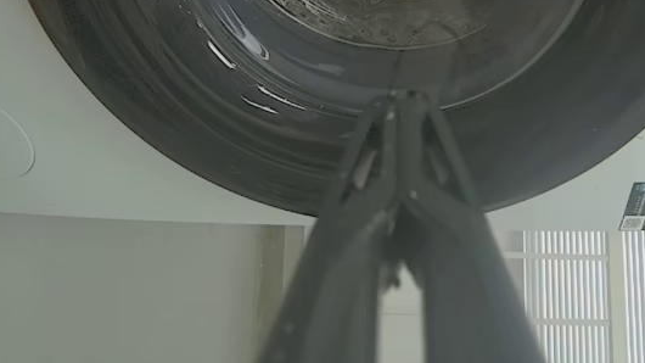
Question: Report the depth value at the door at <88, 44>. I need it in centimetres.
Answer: 45.9 centimetres

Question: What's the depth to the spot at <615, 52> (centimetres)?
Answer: 40.1 centimetres

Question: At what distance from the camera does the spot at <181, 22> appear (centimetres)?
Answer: 45.9 centimetres

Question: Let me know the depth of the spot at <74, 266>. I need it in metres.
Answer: 0.956 metres

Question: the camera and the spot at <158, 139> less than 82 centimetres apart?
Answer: Yes

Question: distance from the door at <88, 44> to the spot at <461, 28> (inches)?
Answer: 11.4 inches

